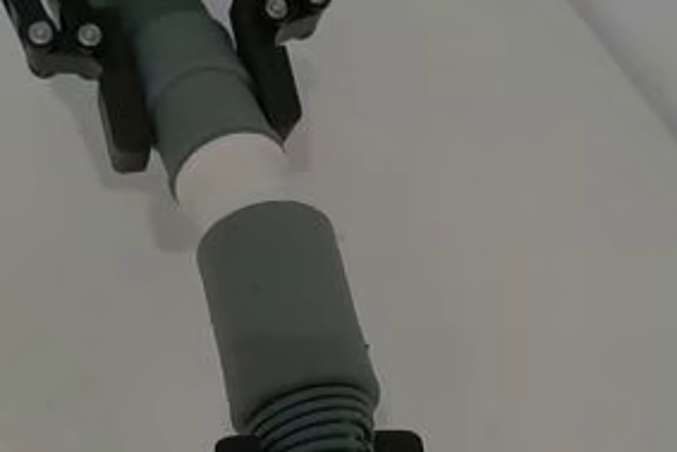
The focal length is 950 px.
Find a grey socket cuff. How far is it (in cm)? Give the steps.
Location: (269, 261)
Edges: (214, 325), (350, 296)
Size in the image = sqrt((350 - 214)^2 + (325 - 296)^2) = 139 px
Actual size: about 2.7 cm
Depth = focal length * actual size / size in the image = 950 * 2.7 / 139 = 18.5 cm
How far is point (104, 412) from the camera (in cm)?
31.5
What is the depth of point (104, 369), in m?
0.32
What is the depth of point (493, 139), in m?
0.42
